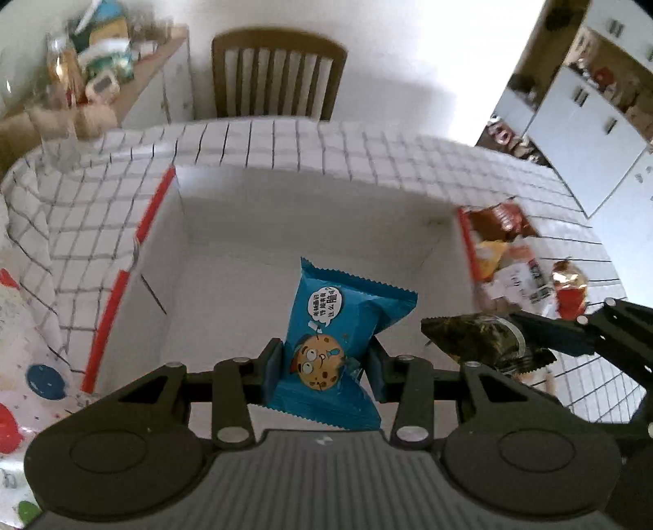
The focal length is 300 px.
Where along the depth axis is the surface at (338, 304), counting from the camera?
Looks like 12.7 cm.

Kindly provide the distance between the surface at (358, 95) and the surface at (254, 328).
Approximately 105.6 cm.

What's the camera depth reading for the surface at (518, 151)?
Roughly 205.4 cm from the viewpoint.

